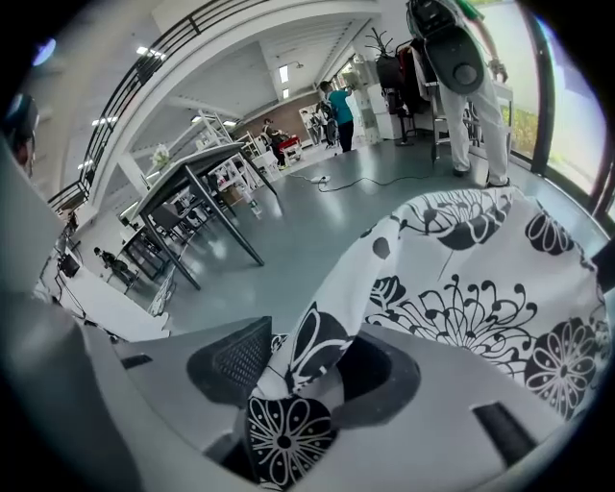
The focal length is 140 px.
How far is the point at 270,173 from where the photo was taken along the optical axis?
9.886 feet

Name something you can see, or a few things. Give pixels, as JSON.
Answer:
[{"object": "cushion", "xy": [461, 287]}]

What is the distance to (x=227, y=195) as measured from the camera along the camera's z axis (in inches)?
104.02

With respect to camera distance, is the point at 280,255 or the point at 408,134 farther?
the point at 408,134

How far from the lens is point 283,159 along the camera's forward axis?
4.243m

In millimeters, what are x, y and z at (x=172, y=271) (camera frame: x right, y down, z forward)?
(-1914, 316, 1631)

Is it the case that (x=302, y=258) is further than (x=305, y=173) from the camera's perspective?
No

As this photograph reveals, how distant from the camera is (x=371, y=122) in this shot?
7.577 feet

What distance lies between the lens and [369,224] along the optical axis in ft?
2.648

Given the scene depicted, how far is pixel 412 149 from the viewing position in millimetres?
1433

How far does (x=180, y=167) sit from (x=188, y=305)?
39.94 inches

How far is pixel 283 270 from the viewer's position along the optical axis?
824mm

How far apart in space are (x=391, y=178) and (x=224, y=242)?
1772 mm

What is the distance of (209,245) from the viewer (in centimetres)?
162.2

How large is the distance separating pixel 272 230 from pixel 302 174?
4.561 feet

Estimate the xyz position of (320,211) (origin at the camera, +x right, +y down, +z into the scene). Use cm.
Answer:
(11.2, -29.5, 111.5)

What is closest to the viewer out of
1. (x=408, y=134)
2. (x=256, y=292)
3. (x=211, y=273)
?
(x=256, y=292)

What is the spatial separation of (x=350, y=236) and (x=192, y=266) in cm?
170.2
